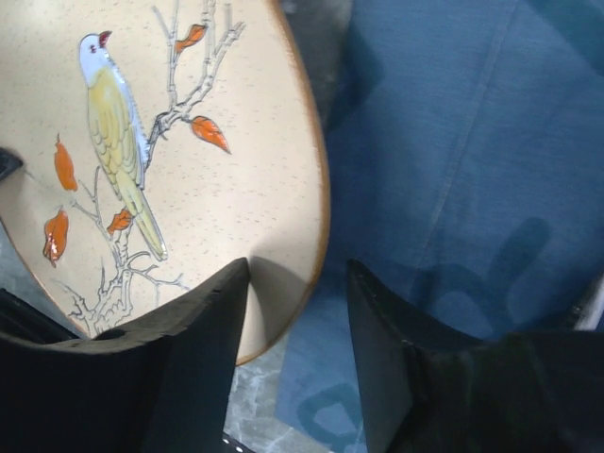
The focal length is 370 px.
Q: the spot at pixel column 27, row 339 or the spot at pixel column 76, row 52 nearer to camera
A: the spot at pixel column 76, row 52
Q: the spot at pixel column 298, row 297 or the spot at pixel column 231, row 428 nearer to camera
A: the spot at pixel column 298, row 297
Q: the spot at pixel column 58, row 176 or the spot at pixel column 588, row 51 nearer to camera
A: the spot at pixel column 588, row 51
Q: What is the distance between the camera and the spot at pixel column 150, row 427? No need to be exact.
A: 7 cm
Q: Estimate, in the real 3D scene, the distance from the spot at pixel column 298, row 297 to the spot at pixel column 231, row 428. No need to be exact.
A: 16 cm
